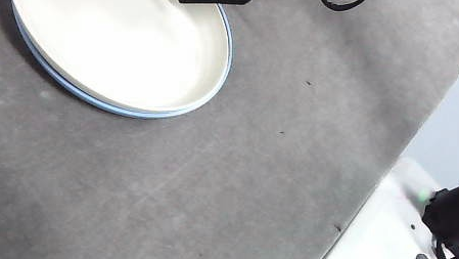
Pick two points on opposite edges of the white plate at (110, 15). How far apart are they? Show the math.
Real size: about 20.0 cm
Edge pixels: (17, 26), (229, 26)
Apparent size = 229 - 17 = 212 px
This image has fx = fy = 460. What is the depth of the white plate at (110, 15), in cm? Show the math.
Distance from the camera = focal length * real size / apparent size = 460 * 20.0 / 212 = 43.4 cm
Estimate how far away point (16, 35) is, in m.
0.383
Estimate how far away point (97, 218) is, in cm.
35.3
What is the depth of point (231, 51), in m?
0.450
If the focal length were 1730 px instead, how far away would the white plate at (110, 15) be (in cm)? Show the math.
Distance from the camera = focal length * real size / apparent size = 1730 * 20.0 / 212 = 163.2 cm
